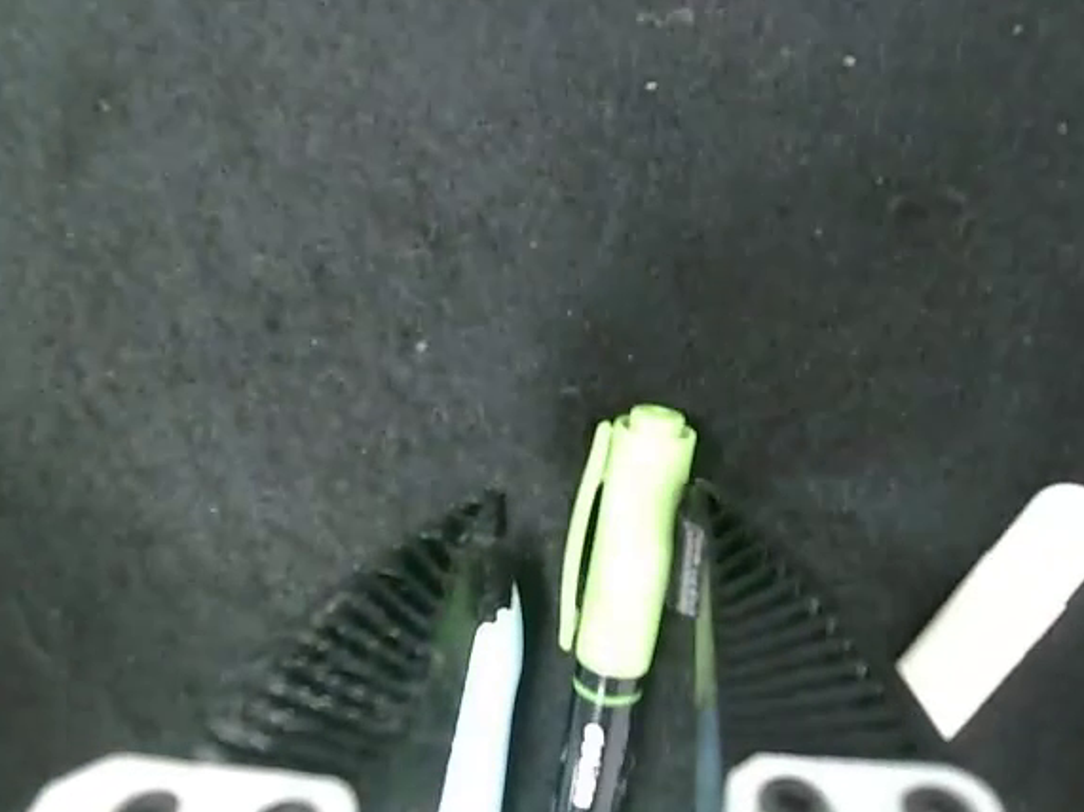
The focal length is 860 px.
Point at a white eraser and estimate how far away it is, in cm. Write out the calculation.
Pixel: (1010, 608)
Edge pixels: (970, 571), (1044, 634)
Apparent span = √((1044 - 970)² + (634 - 571)²) = 97 px
Physical span ≈ 1.4 cm
Depth = focal length · physical span / apparent span = 860 · 1.4 / 97 = 12.4 cm
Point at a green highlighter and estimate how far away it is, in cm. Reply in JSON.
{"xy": [629, 541], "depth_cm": 12.6}
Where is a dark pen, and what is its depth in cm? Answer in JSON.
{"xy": [587, 769], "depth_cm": 13.2}
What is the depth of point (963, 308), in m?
0.120
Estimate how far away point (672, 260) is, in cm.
12.2
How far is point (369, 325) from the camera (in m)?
0.130
